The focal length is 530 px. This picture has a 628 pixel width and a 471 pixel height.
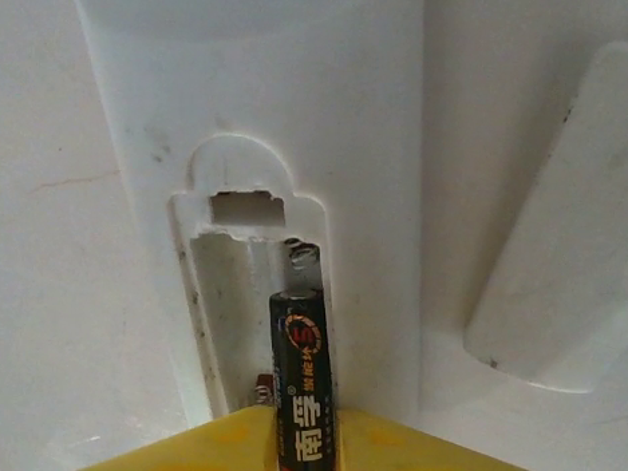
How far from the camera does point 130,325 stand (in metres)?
0.13

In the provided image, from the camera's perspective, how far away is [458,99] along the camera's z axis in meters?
0.08

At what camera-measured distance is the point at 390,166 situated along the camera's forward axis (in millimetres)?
71

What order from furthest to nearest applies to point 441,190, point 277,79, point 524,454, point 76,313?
point 76,313 → point 524,454 → point 441,190 → point 277,79

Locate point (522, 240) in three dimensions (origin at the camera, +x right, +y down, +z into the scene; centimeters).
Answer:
(3.3, 0.1, 8.3)

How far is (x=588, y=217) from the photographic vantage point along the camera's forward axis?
0.08 meters

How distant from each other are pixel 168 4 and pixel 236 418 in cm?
6.1

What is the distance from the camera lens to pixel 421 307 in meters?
0.10

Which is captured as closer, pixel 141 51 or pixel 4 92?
pixel 141 51

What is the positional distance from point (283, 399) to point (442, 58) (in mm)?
61

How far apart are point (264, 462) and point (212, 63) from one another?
0.178 ft

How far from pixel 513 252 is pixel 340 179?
0.108 ft

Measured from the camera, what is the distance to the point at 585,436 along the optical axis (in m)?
0.10

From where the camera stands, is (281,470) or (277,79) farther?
(281,470)

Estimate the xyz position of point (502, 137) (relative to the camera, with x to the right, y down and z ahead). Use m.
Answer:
(0.029, -0.015, 0.081)

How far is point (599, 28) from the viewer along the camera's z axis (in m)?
0.07

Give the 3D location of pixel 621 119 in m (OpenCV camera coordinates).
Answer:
(0.040, -0.015, 0.069)

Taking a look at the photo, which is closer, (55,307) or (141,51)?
(141,51)

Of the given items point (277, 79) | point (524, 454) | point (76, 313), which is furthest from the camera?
point (76, 313)

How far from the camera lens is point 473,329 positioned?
0.10 metres

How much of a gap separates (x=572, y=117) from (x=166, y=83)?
0.06m

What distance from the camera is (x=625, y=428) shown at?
101 mm
